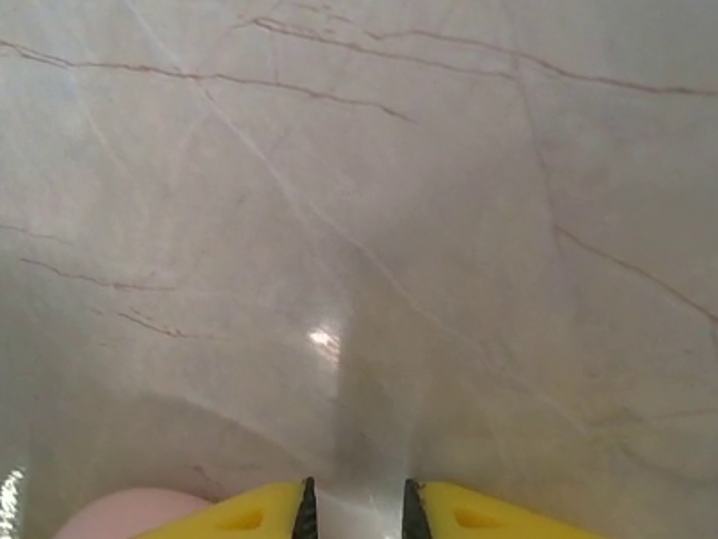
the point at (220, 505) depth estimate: 81 mm
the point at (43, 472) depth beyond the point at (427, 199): 49 mm
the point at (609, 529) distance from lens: 84 mm
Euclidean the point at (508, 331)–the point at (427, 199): 17 mm
